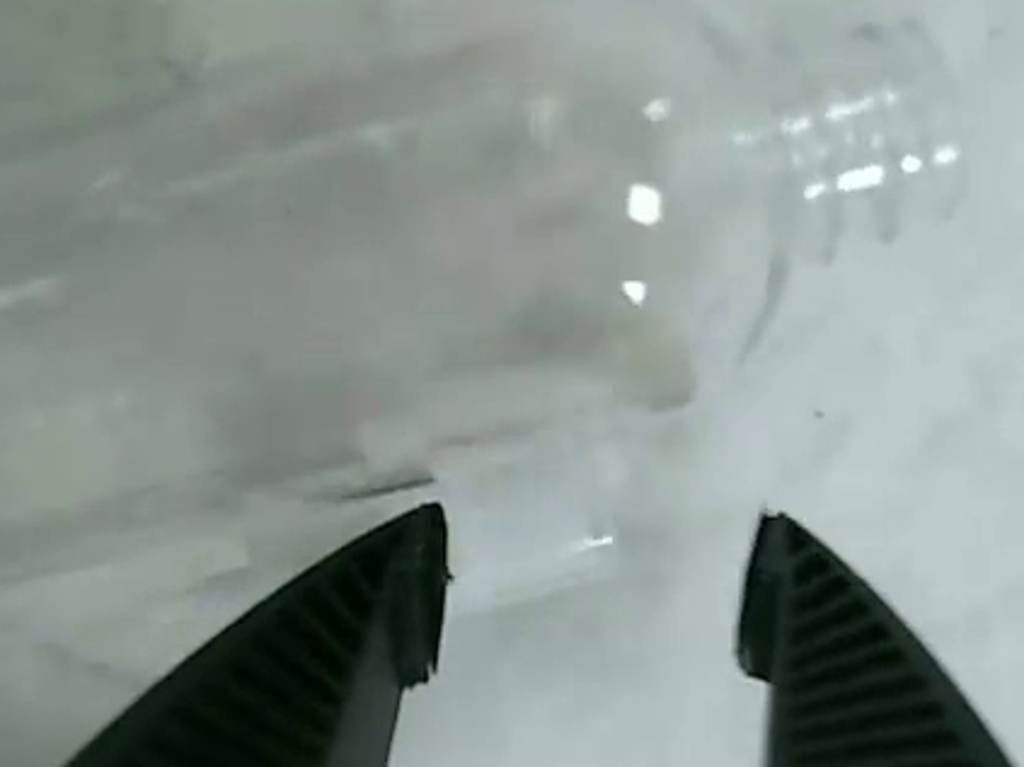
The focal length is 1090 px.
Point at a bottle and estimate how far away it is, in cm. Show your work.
Pixel: (245, 303)
Edges: (277, 71), (396, 495)
Size in the image = √((396 - 277)² + (495 - 71)²) = 440 px
Actual size ≈ 5.5 cm
Distance from the camera = focal length · actual size / size in the image = 1090 · 5.5 / 440 = 13.6 cm
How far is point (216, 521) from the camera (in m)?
0.146
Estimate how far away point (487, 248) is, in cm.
13.0
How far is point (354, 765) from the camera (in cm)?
10.7
